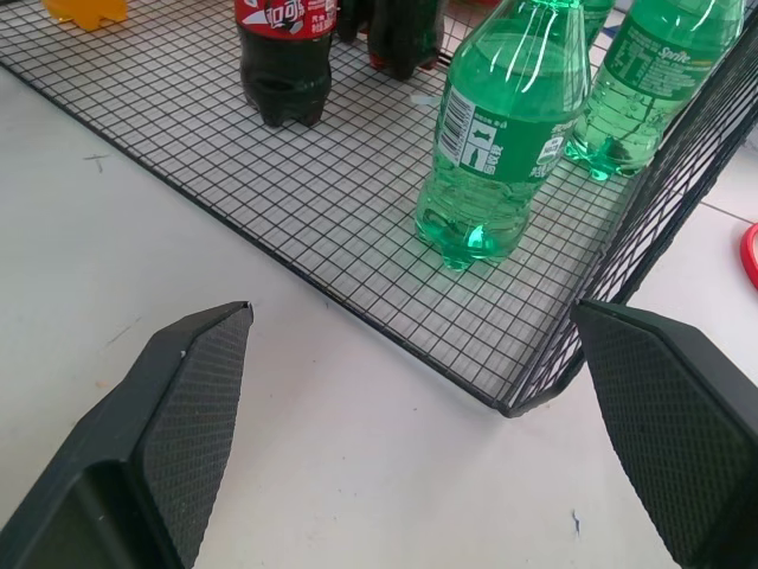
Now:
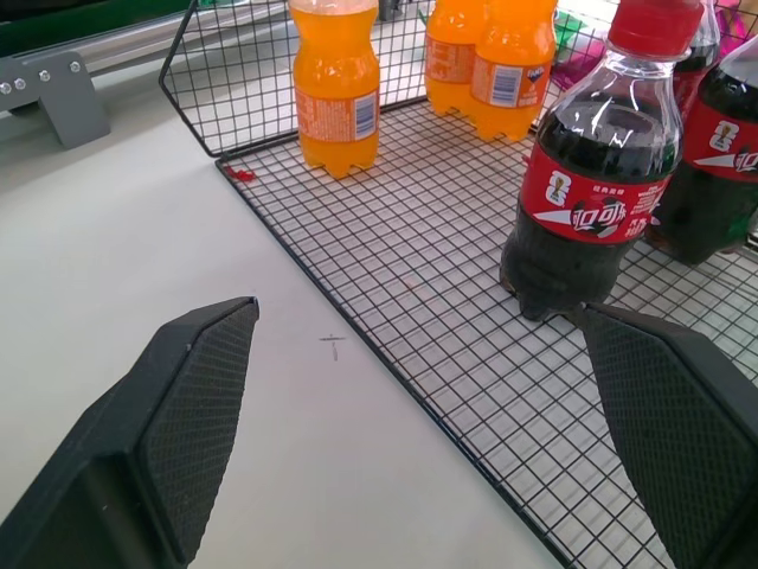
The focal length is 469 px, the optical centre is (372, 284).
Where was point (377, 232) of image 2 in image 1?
[134, 73]
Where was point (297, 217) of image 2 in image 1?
[48, 64]
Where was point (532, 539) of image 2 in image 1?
[266, 258]
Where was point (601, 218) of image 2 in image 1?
[289, 14]
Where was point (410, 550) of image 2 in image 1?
[171, 279]
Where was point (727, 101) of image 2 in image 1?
out of view
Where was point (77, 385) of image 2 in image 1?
out of view
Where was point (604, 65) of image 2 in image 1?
out of view
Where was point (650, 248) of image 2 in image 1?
[374, 70]
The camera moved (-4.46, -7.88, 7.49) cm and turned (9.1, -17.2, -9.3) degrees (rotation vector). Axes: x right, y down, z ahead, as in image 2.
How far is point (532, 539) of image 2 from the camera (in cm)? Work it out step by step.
In image 1: (266, 258)
Lens distortion: small
Corrected for the turn = (266, 258) rotated by (-9.1, 17.2, 9.3) degrees = (408, 328)
Disparity in y = 328 - 539 = -211 px
Pixels from centre = 328 - 284 = 44 px
Depth = (focal length * move down - pixels from centre * move ahead) / disparity = (469 * (-7.88) - 44 * 7.49) / (-211) = (-3695.72 - 329.56) / (-211) = -4025.28 / (-211) = 19.1 cm
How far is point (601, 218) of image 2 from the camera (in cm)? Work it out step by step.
In image 1: (289, 14)
Lens distortion: small
Corrected for the turn = (289, 14) rotated by (-9.1, 17.2, 9.3) degrees = (468, 107)
Disparity in x = 468 - 601 = -133 px
Pixels from centre = 468 - 372 = 96 px
Depth = (focal length * move right - pixels from centre * move ahead) / disparity = (469 * (-4.46) - 96 * 7.49) / (-133) = (-2091.74 - 719.04) / (-133) = -2810.78 / (-133) = 21.1 cm
